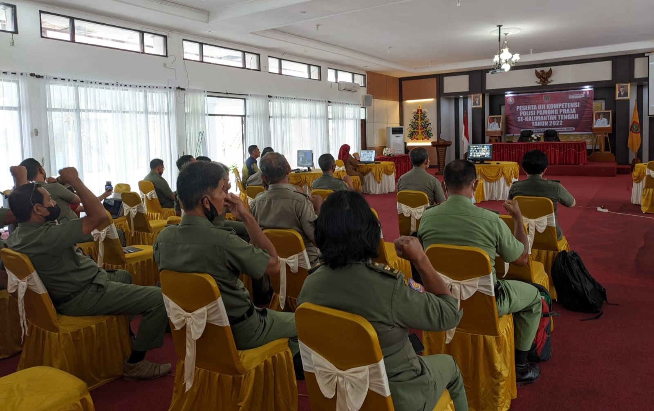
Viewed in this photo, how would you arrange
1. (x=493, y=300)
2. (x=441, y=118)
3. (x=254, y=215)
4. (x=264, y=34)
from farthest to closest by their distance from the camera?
1. (x=441, y=118)
2. (x=264, y=34)
3. (x=254, y=215)
4. (x=493, y=300)

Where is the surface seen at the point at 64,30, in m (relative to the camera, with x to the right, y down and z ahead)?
(-4.28, -2.86, 7.81)

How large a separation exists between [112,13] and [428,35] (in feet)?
22.3

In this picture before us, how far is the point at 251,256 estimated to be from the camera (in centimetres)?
215

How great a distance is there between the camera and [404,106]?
1797cm

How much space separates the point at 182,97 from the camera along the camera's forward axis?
9.73 metres

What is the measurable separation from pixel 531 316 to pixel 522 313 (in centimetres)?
5

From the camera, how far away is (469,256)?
2232mm

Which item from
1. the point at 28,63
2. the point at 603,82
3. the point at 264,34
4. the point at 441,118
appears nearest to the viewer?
the point at 28,63

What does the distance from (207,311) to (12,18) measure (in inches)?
288

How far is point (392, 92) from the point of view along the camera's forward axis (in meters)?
17.4

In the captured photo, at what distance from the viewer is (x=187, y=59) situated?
9898 millimetres

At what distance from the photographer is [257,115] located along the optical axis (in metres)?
11.6

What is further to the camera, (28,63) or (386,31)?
(386,31)

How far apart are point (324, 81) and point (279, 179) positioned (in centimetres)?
1103

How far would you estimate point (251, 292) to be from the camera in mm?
4129

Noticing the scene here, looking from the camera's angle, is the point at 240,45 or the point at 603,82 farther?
the point at 603,82

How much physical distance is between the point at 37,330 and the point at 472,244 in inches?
97.8

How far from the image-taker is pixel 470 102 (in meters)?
16.8

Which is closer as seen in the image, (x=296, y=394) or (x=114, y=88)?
(x=296, y=394)

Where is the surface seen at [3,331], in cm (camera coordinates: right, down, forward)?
(-222, 87, 329)

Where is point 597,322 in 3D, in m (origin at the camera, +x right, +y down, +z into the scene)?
(2.01, 0.87, 3.56)

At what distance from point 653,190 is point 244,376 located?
8000 millimetres
